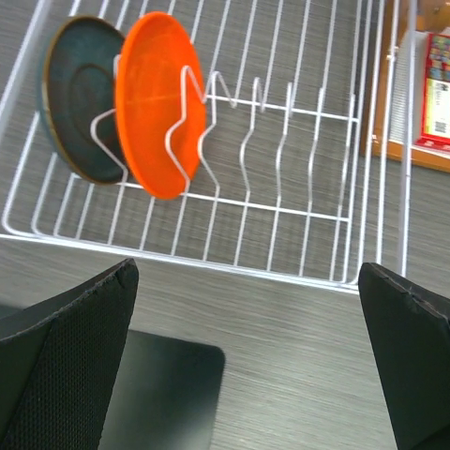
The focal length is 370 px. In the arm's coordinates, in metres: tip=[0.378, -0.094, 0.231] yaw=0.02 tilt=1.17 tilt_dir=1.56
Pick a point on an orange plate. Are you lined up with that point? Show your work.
Orange plate: at (158, 49)
Where the gripper would land if lowered straight down: (239, 310)
Error right in the image: about -0.070 m
Error up in the image: about 0.197 m
Image right, in the arm's axes = (cos(yaw), sin(yaw)) = (cos(0.02), sin(0.02)) = (1.000, 0.020)
Image up, in the arm's axes = (-sin(yaw), cos(yaw)) = (-0.020, 1.000)
Move = error right * image right + error up * image up = -0.070 * (1.000, 0.020) + 0.197 * (-0.020, 1.000) = (-0.074, 0.196) m
New position = tip + move = (0.378, -0.094) + (-0.074, 0.196) = (0.304, 0.102) m
Length of the move = sqrt((-0.074)^2 + 0.196^2) = 0.210 m
Lined up (within 0.02 m)? 0.210 >= 0.02, so no
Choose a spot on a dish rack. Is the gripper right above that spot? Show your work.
Dish rack: at (283, 201)
Where the gripper would land if lowered straight down: (239, 310)
Error right in the image: about 0.044 m
Error up in the image: about 0.110 m
Image right, in the arm's axes = (cos(yaw), sin(yaw)) = (cos(0.02), sin(0.02)) = (1.000, 0.020)
Image up, in the arm's axes = (-sin(yaw), cos(yaw)) = (-0.020, 1.000)
Move = error right * image right + error up * image up = 0.044 * (1.000, 0.020) + 0.110 * (-0.020, 1.000) = (0.042, 0.111) m
New position = tip + move = (0.378, -0.094) + (0.042, 0.111) = (0.420, 0.017) m
Length of the move = sqrt(0.042^2 + 0.111^2) = 0.119 m
Lined up (within 0.02 m)? 0.119 >= 0.02, so no
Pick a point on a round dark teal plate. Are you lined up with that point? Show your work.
Round dark teal plate: at (77, 70)
Where the gripper would land if lowered straight down: (239, 310)
Error right in the image: about -0.135 m
Error up in the image: about 0.182 m
Image right, in the arm's axes = (cos(yaw), sin(yaw)) = (cos(0.02), sin(0.02)) = (1.000, 0.020)
Image up, in the arm's axes = (-sin(yaw), cos(yaw)) = (-0.020, 1.000)
Move = error right * image right + error up * image up = -0.135 * (1.000, 0.020) + 0.182 * (-0.020, 1.000) = (-0.139, 0.179) m
New position = tip + move = (0.378, -0.094) + (-0.139, 0.179) = (0.239, 0.085) m
Length of the move = sqrt((-0.139)^2 + 0.179^2) = 0.227 m
Lined up (within 0.02 m)? 0.227 >= 0.02, so no
